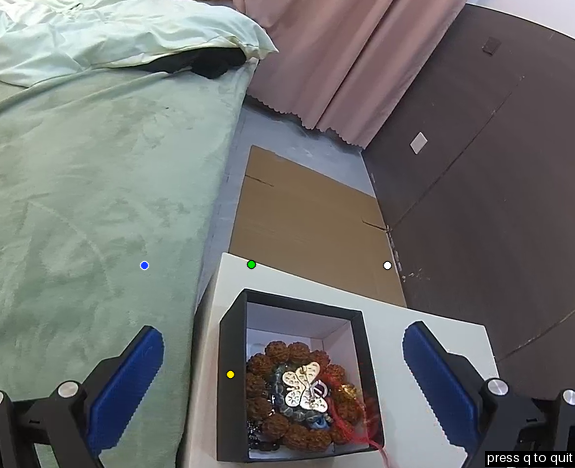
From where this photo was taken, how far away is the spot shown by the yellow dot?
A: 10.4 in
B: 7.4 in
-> B
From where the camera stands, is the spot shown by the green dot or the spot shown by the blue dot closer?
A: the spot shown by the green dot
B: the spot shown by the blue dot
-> B
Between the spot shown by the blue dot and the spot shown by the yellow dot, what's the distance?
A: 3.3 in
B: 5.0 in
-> B
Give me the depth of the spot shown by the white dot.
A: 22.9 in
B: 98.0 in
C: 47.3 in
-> C
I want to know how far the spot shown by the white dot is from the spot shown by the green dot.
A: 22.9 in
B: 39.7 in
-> B
